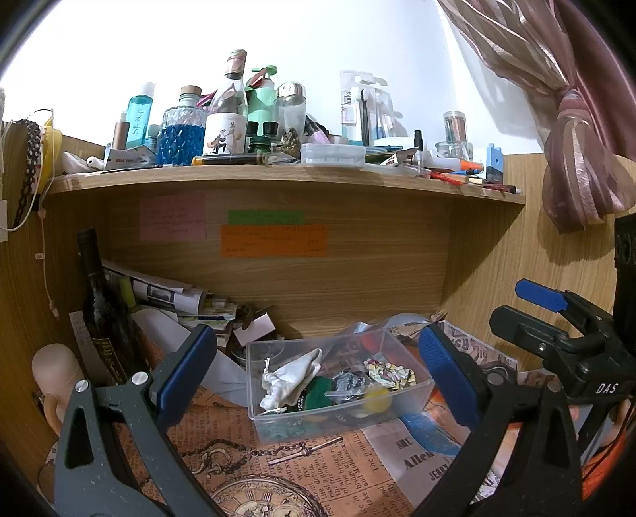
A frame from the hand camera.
please estimate depth for the yellow ball located at (377, 398)
[cm] 26.5
If I'm looking through this camera, how far away is the spot at pixel (389, 325)? [cm] 55.9
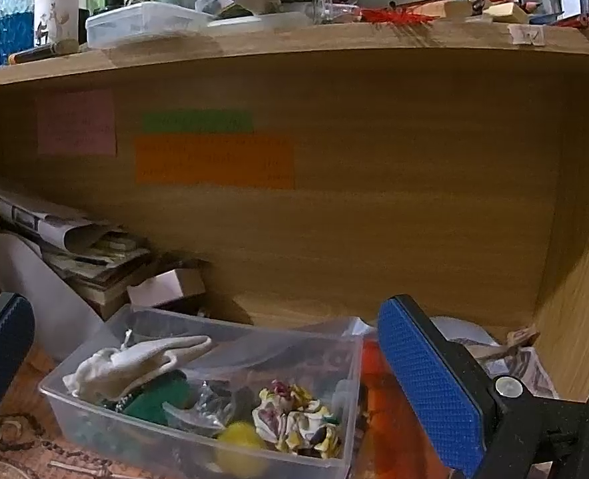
please estimate depth for the yellow ball located at (240, 440)
[cm] 28.2
If I'm looking through this camera, how far away is the white cloth pouch located at (142, 360)? [cm] 31.9
